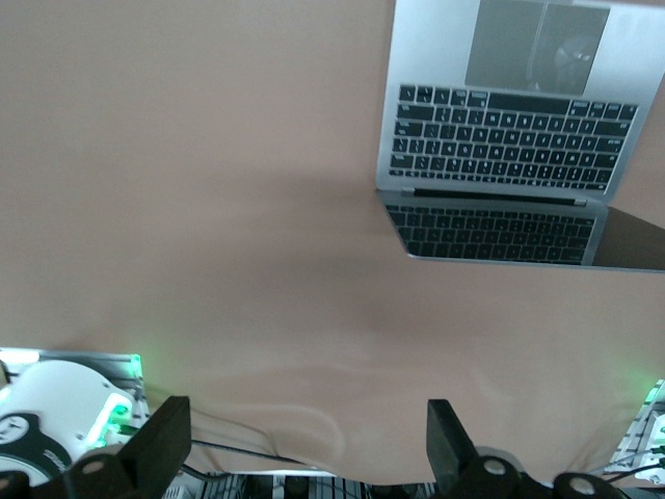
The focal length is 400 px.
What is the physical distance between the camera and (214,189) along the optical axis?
0.478m

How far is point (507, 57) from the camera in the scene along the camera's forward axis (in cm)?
42.2

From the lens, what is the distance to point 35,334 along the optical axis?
0.557 meters

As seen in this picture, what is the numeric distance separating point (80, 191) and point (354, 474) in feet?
2.039

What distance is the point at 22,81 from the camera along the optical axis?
419 mm

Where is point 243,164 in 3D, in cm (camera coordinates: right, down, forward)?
(-10.7, -10.4, 46.6)

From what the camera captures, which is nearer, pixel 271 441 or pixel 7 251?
pixel 7 251

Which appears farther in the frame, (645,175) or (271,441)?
(271,441)

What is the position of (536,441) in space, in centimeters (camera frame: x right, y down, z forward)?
(35.0, 32.6, 69.5)

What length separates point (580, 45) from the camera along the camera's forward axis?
42.0cm

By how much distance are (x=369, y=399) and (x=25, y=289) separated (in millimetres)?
509

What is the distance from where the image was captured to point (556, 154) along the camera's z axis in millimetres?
471

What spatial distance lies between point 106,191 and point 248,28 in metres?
0.250

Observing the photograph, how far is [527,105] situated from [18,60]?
0.541 m

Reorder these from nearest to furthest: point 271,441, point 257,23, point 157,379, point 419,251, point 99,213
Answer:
point 419,251, point 257,23, point 99,213, point 157,379, point 271,441

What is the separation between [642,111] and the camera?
17.82 inches

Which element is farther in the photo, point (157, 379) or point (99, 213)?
point (157, 379)

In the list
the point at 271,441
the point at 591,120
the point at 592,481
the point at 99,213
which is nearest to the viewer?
the point at 592,481

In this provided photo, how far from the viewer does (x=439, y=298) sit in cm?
55.7

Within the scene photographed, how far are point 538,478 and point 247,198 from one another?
2.392 ft

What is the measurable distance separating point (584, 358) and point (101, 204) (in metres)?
0.714

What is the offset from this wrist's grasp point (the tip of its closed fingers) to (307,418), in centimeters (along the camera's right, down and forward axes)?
(-3.6, 20.2, 48.2)

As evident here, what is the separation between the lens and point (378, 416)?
25.60 inches

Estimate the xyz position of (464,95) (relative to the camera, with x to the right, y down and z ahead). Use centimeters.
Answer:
(14.1, -17.3, 43.7)

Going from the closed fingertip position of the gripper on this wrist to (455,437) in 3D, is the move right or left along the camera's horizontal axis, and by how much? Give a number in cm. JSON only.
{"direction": "right", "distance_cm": 4.6}

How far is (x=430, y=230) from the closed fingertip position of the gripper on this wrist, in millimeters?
232

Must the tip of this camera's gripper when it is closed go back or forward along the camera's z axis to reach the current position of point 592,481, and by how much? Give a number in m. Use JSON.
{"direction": "back", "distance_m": 0.070}
